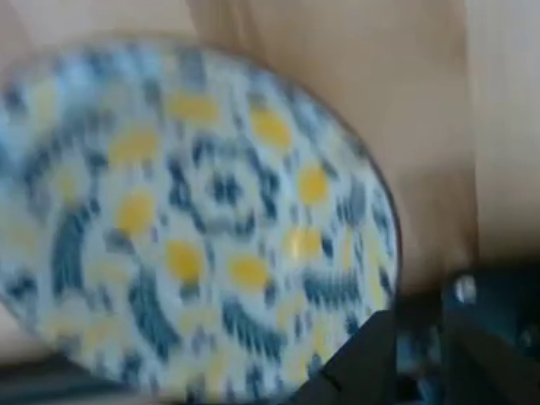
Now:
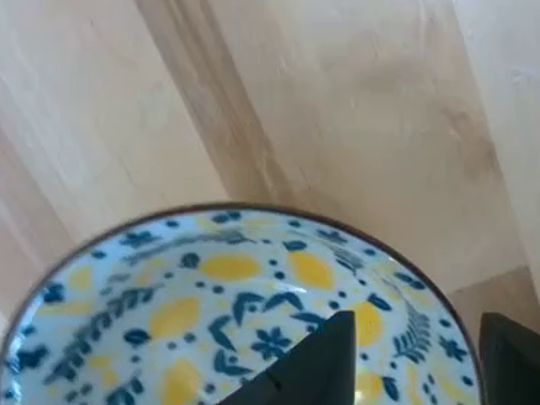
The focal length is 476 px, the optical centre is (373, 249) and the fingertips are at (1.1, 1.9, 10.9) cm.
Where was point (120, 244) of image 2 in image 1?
[82, 63]
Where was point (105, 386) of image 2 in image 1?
[65, 200]
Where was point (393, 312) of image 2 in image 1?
[339, 181]
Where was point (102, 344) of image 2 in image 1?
[63, 159]
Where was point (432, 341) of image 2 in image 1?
[367, 210]
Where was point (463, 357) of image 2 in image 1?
[388, 228]
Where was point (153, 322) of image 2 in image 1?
[114, 147]
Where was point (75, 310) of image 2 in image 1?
[35, 123]
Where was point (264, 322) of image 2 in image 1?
[220, 167]
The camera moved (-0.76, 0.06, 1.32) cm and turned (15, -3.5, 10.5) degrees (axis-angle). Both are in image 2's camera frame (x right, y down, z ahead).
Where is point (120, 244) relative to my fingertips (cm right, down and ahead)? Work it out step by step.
Same point in image 1: (82, 63)
Lens distortion: small
With the camera's turn undone = (82, 63) rotated by (-15, 3.5, -10.5) degrees = (118, 247)
Parallax in y = 247 - 244 = 3 px, too small to triangulate
Depth by eye ≈ 10.3 cm
Right of the camera = (x - centre x) * depth / focal length = (120 - 373) * 10.3 / 476 = -5.5 cm
Down from the camera = (y - centre y) * depth / focal length = (244 - 249) * 10.3 / 476 = -0.1 cm
From the fingertips = (right, down, depth) - fingertips = (-5.5, -0.1, 10.3) - (1.1, 1.9, 10.9) = (-6.6, -2.0, -0.6) cm
Between the fingers? no
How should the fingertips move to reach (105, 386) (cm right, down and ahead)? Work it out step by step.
Same point in image 1: (65, 200)
Lens distortion: small
With the camera's turn undone = (65, 200) rotated by (-15, 3.5, -10.5) degrees = (106, 378)
Parallax in y = 378 - 386 = -8 px, too small to triangulate
Depth by eye ≈ 13.5 cm
Right of the camera = (x - centre x) * depth / focal length = (105 - 373) * 13.5 / 476 = -7.6 cm
Down from the camera = (y - centre y) * depth / focal length = (386 - 249) * 13.5 / 476 = 3.9 cm
From the fingertips = (right, down, depth) - fingertips = (-7.6, 3.9, 13.5) - (1.1, 1.9, 10.9) = (-8.7, 2.0, 2.6) cm
Between the fingers? no
